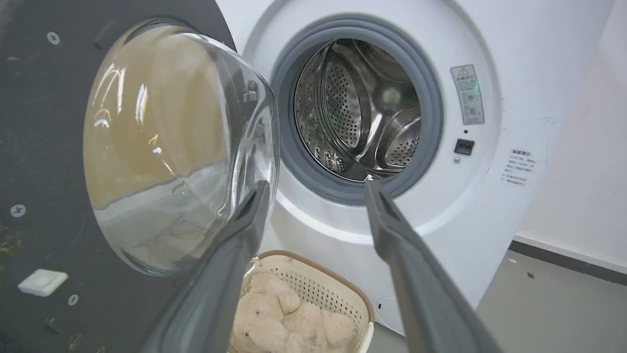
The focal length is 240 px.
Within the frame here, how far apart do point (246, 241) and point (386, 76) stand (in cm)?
74.1

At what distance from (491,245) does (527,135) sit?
17.5 cm

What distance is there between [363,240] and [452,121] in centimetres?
27.9

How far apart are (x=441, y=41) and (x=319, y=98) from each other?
557mm

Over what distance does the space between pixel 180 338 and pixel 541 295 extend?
0.974m

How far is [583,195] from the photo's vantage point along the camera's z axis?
65.9 cm

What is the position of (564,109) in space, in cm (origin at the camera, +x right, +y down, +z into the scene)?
(28.9, -7.6, 26.3)

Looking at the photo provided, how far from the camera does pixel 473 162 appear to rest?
0.350 m

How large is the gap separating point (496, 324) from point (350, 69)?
81.5cm

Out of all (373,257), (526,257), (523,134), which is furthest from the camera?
(526,257)

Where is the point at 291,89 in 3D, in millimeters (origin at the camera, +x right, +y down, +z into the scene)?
(-44, -182, 511)

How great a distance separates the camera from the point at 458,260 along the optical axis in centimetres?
40.1

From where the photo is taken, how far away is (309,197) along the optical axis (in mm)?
549

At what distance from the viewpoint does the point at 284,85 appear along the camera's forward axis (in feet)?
1.591

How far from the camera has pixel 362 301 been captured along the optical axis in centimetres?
49.3

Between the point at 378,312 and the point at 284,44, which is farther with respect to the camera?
the point at 378,312

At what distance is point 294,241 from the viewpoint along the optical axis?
0.609 metres

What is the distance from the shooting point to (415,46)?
33.7 cm

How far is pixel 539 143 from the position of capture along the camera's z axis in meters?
0.287

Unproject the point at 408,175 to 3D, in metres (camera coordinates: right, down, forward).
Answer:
(0.163, 0.001, 0.410)

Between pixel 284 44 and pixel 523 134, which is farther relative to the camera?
pixel 284 44

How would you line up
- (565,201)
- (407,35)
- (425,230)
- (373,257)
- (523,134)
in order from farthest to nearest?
(565,201)
(373,257)
(425,230)
(407,35)
(523,134)

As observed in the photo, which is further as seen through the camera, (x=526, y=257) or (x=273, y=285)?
(x=526, y=257)
